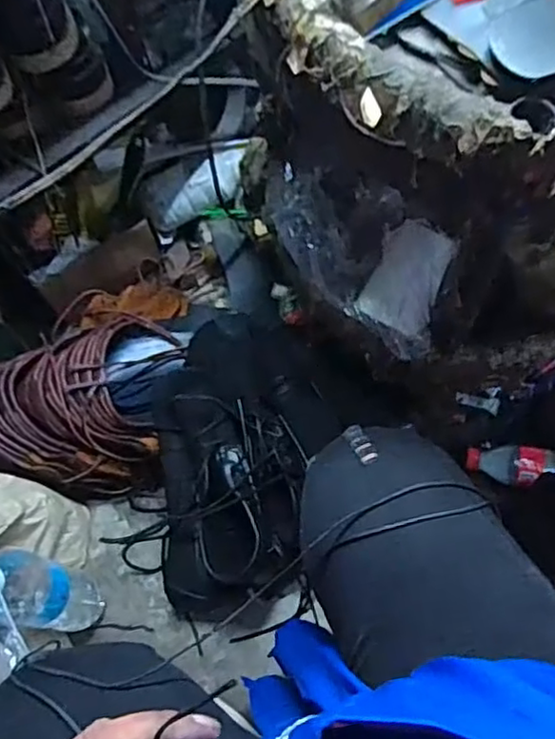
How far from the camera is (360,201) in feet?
2.01

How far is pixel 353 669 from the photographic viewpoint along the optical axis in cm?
46.2

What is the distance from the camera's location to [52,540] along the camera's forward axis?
2.664 ft

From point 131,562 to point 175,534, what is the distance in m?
0.09

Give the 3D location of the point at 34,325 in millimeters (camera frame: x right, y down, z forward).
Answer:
(-309, -35, 930)

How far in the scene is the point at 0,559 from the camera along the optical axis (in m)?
0.71

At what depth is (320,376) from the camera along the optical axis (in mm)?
779

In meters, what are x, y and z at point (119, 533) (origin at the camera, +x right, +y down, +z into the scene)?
(-0.209, 0.234, 0.884)

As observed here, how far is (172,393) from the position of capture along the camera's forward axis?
0.82m

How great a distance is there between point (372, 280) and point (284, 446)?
8.61 inches

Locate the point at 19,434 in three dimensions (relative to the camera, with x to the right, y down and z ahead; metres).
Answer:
(-0.316, 0.098, 0.859)

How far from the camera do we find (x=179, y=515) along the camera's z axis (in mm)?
796

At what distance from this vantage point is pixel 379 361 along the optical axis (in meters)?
0.66

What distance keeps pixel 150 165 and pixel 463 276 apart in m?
0.56

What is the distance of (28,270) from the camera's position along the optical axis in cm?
93.0

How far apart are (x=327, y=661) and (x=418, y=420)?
0.30 meters

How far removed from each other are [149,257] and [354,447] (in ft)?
1.89

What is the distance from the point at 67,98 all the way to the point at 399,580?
0.60 m
